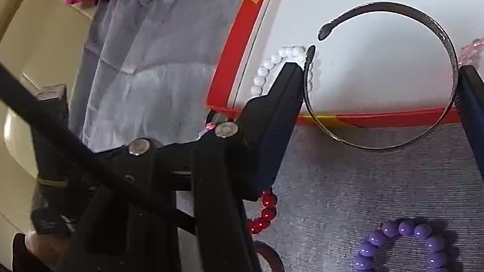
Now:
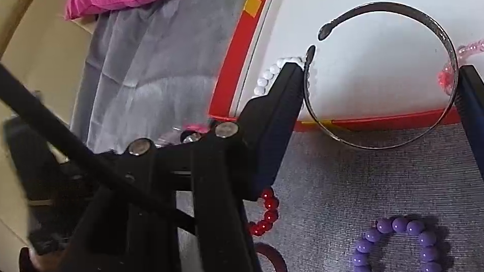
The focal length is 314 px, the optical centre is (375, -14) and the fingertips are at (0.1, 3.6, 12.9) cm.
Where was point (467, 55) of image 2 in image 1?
[482, 49]
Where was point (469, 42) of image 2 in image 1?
out of view
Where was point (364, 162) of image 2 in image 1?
[368, 160]
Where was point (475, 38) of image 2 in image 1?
out of view
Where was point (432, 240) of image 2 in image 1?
[440, 245]
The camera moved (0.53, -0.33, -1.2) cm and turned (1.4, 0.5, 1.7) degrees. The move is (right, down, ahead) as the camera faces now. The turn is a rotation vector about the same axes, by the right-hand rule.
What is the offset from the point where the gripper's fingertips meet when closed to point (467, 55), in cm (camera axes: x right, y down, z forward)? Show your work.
In image 1: (482, 49)
Lens distortion: too large to triangulate
Depth by eye ≈ 18.9 cm
Right of the camera ≈ 5.8 cm
Down from the camera ≈ 4.3 cm
Offset = (right, down, depth) - fingertips = (5.8, 4.3, 18.9) - (0.1, 3.6, 12.9) = (5.7, 0.7, 6.0) cm
Between the fingers? no
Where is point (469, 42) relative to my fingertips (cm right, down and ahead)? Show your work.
In image 1: out of view, so can't triangulate
Depth by eye ≈ 19.8 cm
Right of the camera ≈ 6.2 cm
Down from the camera ≈ 3.6 cm
Offset = (right, down, depth) - fingertips = (6.2, 3.6, 19.8) - (0.1, 3.6, 12.9) = (6.1, 0.0, 6.9) cm
Between the fingers? no
